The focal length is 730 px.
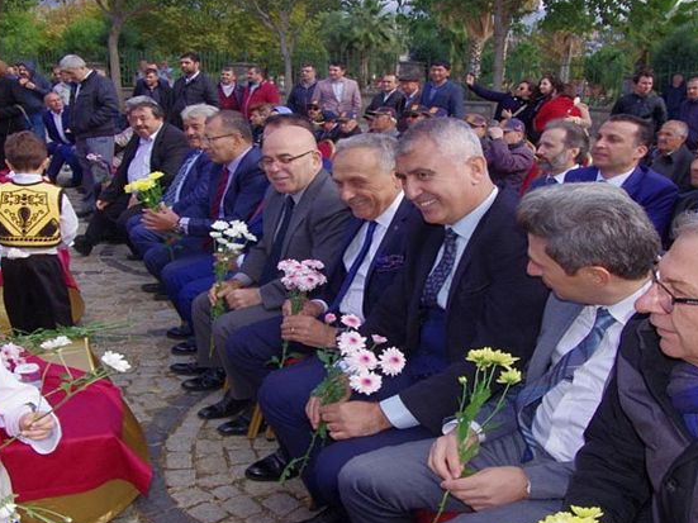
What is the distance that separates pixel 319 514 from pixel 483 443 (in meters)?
0.90

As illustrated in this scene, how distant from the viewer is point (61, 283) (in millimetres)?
4532

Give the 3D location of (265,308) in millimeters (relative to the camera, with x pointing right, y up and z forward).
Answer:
(-473, -265, 4106)

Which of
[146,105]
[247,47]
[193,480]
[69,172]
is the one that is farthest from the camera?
[247,47]

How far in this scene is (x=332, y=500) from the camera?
2.90 metres

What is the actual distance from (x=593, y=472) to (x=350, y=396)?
1.22 meters

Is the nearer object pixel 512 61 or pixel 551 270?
pixel 551 270

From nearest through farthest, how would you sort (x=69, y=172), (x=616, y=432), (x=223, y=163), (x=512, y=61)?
(x=616, y=432)
(x=223, y=163)
(x=69, y=172)
(x=512, y=61)

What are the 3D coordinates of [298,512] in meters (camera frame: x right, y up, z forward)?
(-0.23, -1.15, 3.33)

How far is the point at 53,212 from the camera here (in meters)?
4.40

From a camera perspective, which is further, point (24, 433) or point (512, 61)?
point (512, 61)

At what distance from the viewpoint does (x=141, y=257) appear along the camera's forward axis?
7.11 m

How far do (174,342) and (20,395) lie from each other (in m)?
3.00

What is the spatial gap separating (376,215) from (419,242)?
0.60m

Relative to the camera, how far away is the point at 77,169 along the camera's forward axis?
35.9 feet

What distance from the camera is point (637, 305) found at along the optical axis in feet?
6.26

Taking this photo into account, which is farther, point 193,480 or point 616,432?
point 193,480

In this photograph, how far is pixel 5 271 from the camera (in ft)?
14.6

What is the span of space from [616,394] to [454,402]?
0.73m

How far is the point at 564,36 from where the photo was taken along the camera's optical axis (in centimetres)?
4275

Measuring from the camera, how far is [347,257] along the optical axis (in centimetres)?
391

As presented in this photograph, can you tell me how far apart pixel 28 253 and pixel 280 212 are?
5.22ft

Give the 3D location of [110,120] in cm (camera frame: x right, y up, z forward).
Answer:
(-305, 180, 925)
